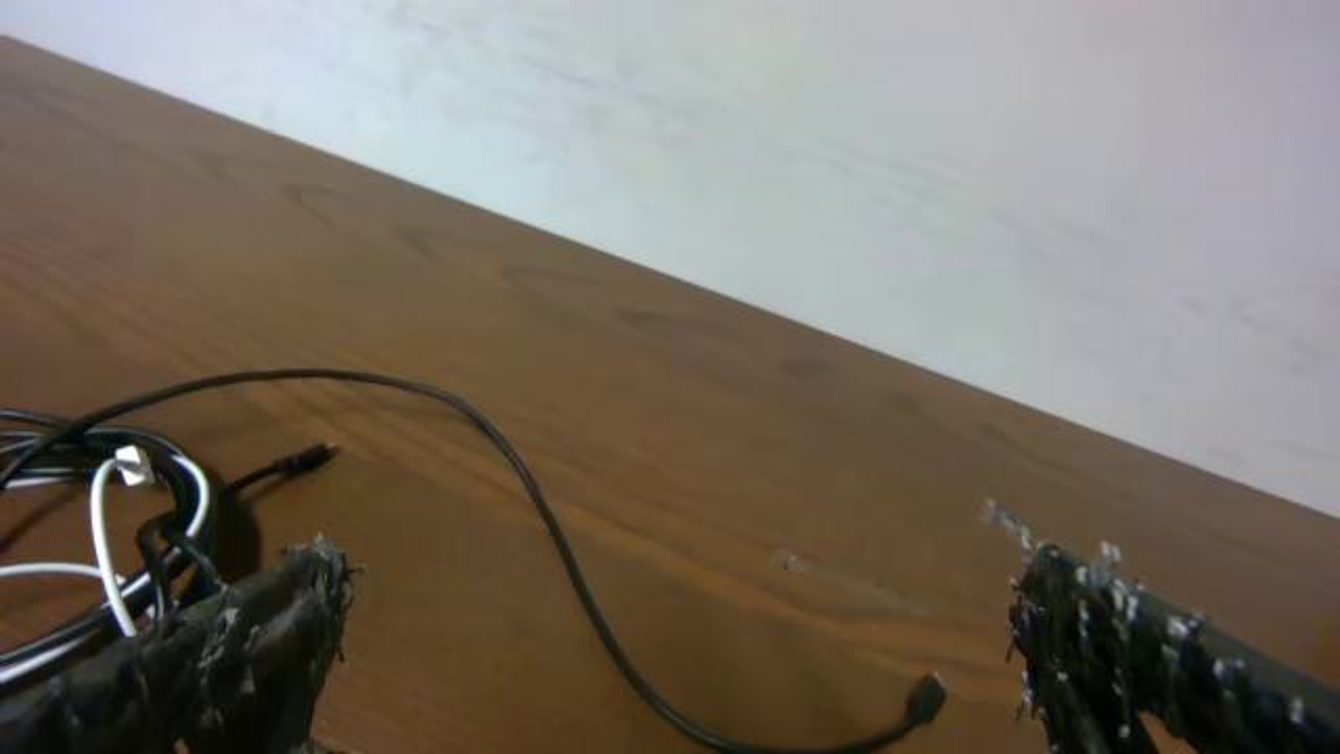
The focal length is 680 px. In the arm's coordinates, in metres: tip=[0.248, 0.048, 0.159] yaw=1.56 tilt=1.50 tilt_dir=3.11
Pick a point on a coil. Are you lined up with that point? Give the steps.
Coil: pixel (112, 530)
Where the gripper would land if lowered vertically: below the picture
Offset right in the picture ≈ -0.191 m
Offset up in the picture ≈ 0.138 m
Picture right, in the arm's axes = (cos(yaw), sin(yaw)) = (cos(1.56), sin(1.56)) = (0.011, 1.000)
Picture up, in the arm's axes = (-sin(yaw), cos(yaw)) = (-1.000, 0.011)
Move = offset right × picture right + offset up × picture up = -0.191 × (0.011, 1.000) + 0.138 × (-1.000, 0.011) = (-0.140, -0.189) m
New position = tip + move = (0.248, 0.048) + (-0.140, -0.189) = (0.108, -0.141) m
Length of the move = √((-0.140)² + (-0.189)²) = 0.235 m
Lined up (within 0.02 m)? 0.235 ≥ 0.02, so no
